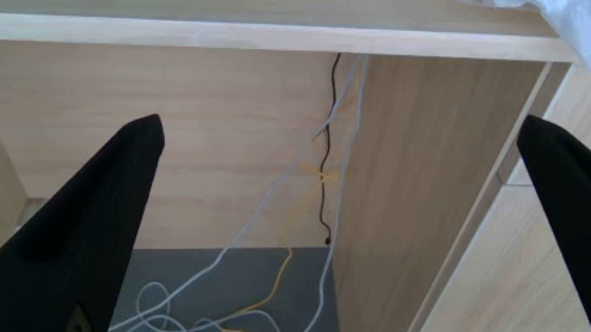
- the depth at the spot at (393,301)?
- The camera is 0.732 m from the spot at (393,301).
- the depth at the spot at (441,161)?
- The camera is 0.548 m from the spot at (441,161).
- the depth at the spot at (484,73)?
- The camera is 0.444 m from the spot at (484,73).
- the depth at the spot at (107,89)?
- The camera is 0.882 m from the spot at (107,89).
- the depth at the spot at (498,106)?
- The camera is 0.423 m from the spot at (498,106).
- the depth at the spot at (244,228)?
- The camera is 1.213 m from the spot at (244,228).
